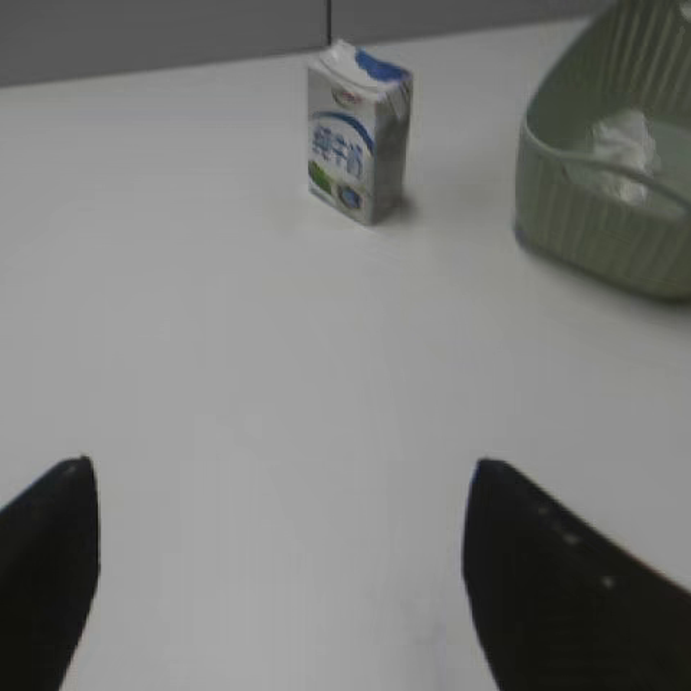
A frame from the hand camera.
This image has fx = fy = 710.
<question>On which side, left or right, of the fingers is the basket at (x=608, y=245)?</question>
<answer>right</answer>
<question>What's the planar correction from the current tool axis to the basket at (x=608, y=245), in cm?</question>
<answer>20.9 right, 4.1 down</answer>
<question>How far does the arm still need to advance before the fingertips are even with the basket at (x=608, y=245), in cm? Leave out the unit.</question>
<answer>32.8</answer>
